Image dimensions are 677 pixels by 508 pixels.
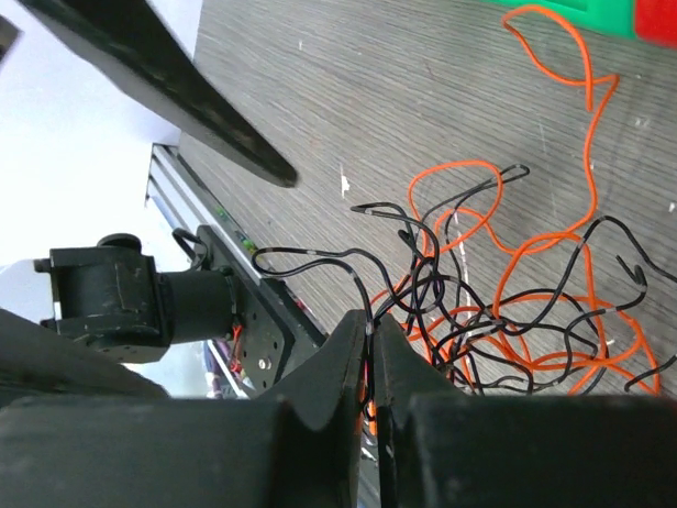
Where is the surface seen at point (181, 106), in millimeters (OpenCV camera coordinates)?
(-36, -35, 115)

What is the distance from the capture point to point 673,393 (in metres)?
0.161

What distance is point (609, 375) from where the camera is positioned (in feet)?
0.591

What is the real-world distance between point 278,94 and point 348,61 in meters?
0.092

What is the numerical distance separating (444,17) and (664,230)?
155 mm

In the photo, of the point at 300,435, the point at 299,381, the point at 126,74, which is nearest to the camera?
the point at 300,435

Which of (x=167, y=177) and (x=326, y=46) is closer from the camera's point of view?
(x=326, y=46)

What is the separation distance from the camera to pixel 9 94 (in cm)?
54.7

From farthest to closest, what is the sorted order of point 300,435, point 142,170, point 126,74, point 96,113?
point 142,170
point 96,113
point 126,74
point 300,435

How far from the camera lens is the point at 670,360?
16.1cm

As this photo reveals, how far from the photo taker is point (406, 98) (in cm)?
27.1

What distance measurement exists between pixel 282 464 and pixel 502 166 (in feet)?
0.669

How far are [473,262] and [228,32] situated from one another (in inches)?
14.18

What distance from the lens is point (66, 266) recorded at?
0.355 m

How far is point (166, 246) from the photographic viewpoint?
0.619m

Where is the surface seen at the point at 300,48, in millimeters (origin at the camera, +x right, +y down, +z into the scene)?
(-27, -153, 360)

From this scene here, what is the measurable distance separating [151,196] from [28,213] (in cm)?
14.2

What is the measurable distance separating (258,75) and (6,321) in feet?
1.078

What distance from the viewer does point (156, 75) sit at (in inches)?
4.29

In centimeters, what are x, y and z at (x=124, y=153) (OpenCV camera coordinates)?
(-27.6, -13.1, 64.3)

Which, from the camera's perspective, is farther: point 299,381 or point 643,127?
point 643,127

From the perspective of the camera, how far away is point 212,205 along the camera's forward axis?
0.508 meters

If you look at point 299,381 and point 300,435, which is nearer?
point 300,435
